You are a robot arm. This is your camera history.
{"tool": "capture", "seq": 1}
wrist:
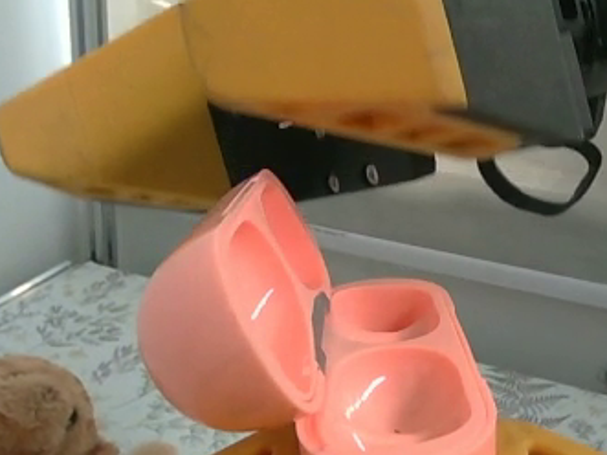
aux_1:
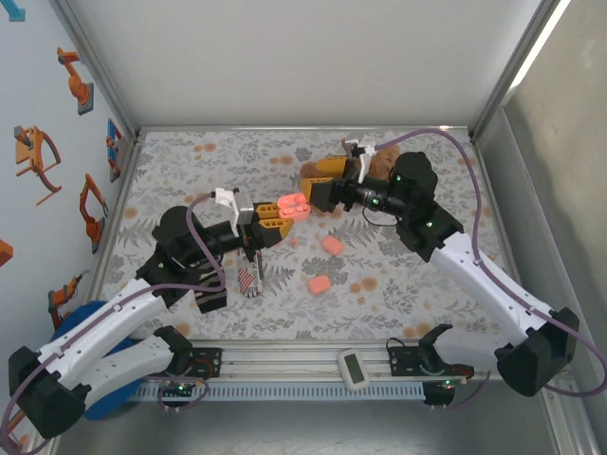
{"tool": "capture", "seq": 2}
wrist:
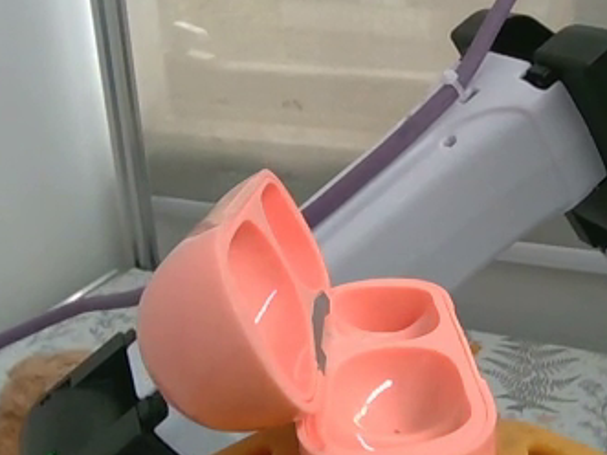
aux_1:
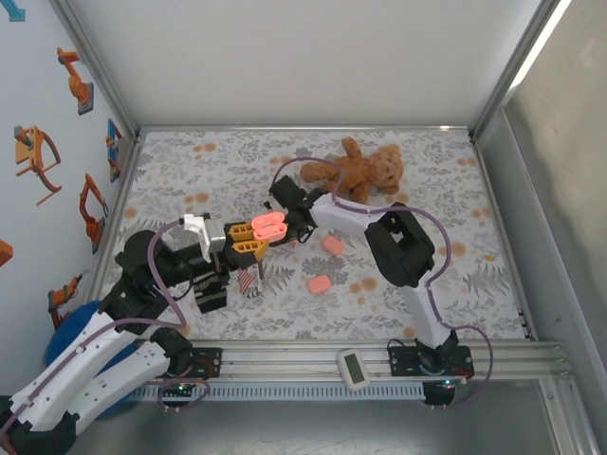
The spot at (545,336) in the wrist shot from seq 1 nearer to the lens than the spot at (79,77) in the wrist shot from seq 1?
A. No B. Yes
A
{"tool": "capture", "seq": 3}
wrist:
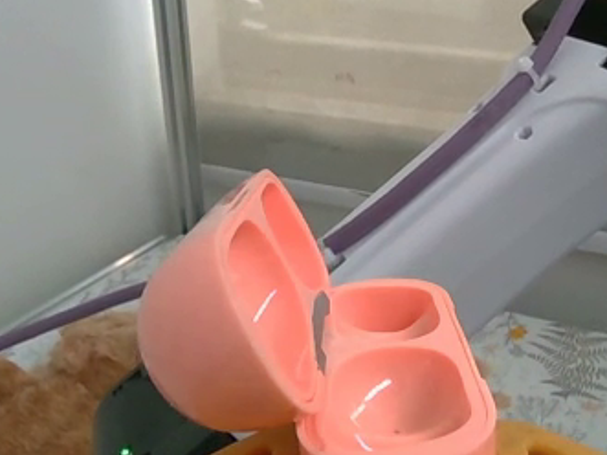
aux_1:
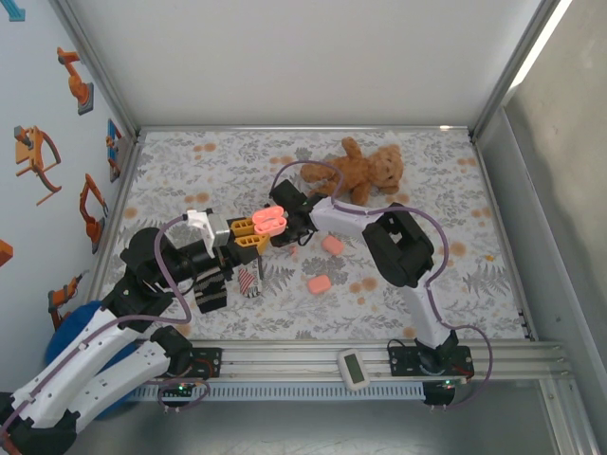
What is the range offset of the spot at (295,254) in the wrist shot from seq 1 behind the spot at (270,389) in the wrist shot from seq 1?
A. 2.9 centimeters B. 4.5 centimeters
A
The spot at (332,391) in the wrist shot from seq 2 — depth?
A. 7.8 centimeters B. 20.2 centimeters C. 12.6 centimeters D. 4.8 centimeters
A
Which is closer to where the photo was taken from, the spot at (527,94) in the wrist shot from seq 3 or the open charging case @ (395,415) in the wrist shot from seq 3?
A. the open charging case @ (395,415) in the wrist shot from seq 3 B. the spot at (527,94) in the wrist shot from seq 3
A
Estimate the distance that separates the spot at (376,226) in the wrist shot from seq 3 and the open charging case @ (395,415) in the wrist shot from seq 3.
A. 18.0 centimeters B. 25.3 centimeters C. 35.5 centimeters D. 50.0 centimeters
A
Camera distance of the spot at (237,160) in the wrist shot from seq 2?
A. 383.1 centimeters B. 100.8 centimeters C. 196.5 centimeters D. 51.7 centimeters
B
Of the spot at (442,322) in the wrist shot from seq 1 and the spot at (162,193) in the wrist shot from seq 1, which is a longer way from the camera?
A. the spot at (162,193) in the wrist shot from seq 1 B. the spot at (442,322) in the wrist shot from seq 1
A
